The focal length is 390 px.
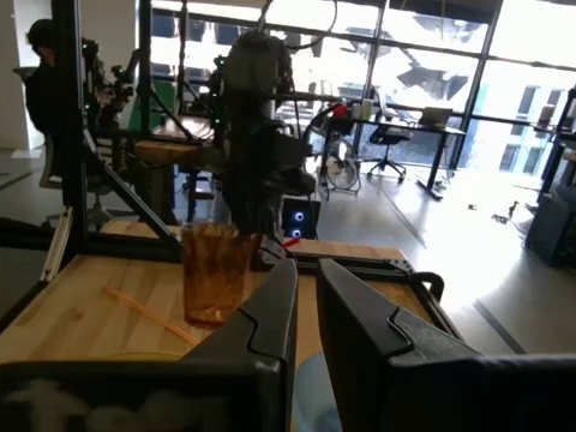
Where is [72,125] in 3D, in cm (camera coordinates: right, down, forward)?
(-39.5, -16.6, 70.2)

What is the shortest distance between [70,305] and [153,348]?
0.180 metres

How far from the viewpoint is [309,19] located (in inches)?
155.30

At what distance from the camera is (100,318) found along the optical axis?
62.4 cm

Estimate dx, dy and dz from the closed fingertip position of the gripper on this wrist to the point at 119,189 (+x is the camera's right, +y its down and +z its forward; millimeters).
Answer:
(-335, -71, 639)

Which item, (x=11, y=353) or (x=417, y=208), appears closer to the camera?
(x=11, y=353)

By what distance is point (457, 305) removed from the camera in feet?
7.664

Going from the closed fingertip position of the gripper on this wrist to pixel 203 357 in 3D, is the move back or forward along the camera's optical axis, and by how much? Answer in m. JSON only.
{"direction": "back", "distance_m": 0.051}

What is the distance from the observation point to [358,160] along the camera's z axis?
420.4 centimetres

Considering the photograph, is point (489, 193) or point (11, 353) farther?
point (489, 193)

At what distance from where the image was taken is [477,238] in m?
3.365

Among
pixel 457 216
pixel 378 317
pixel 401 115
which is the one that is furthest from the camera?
pixel 401 115

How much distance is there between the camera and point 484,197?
13.945 ft

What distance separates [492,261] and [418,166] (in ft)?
6.284

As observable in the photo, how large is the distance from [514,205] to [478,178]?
2.447ft

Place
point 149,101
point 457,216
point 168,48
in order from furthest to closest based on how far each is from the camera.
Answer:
point 457,216
point 168,48
point 149,101

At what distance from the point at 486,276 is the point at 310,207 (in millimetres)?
1340

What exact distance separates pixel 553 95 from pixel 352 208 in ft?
9.228

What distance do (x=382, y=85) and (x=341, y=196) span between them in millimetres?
1409

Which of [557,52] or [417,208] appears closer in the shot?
[417,208]

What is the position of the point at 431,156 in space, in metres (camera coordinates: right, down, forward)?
(1.678, -0.697, 4.610)

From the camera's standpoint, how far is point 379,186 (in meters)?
4.339

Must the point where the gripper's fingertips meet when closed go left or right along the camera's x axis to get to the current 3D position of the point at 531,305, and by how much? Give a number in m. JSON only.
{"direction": "right", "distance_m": 1.505}

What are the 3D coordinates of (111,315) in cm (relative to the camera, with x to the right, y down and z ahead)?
(-29.1, 16.3, 63.4)

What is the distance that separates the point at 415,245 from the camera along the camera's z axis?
3057 millimetres

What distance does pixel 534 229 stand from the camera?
3.321 m

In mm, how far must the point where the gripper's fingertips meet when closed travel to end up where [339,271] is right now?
14
